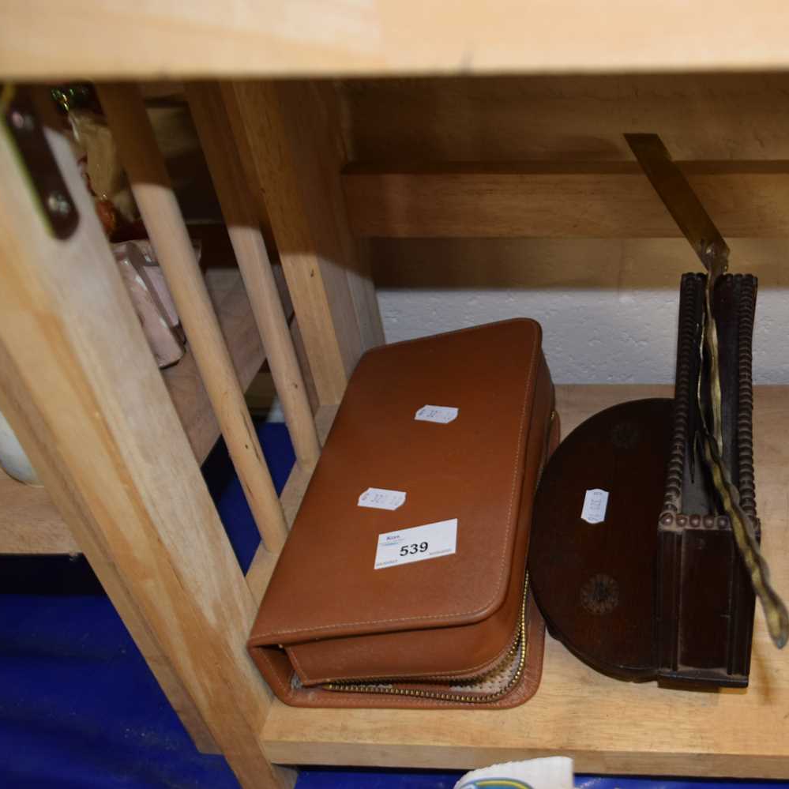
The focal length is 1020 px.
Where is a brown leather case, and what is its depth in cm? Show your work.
Position in the image: (441, 479)
Edge pixels: (358, 706), (490, 326)
Size in pixels = sqrt((490 - 358)^2 + (706 - 326)^2) = 402 px
Real size: about 25.5 cm
Depth = focal length * real size / size in pixels = 1020 * 25.5 / 402 = 64.7 cm
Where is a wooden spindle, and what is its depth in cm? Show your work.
Position in the image: (193, 301)
Edge pixels: (114, 84), (278, 550)
Size in pixels = sqrt((278 - 114)^2 + (550 - 84)^2) = 494 px
Real size: about 26.5 cm
Depth = focal length * real size / size in pixels = 1020 * 26.5 / 494 = 54.7 cm
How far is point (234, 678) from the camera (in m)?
0.614
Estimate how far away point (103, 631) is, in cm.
81.4
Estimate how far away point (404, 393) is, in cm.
74.5
